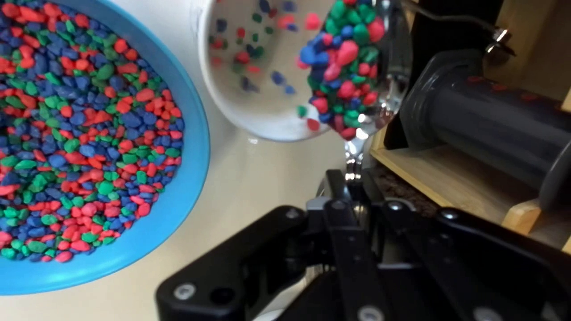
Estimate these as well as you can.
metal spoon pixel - <399, 80>
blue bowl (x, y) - <189, 147>
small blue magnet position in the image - Small blue magnet not found.
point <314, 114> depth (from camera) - 0.163 m.
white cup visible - Yes.
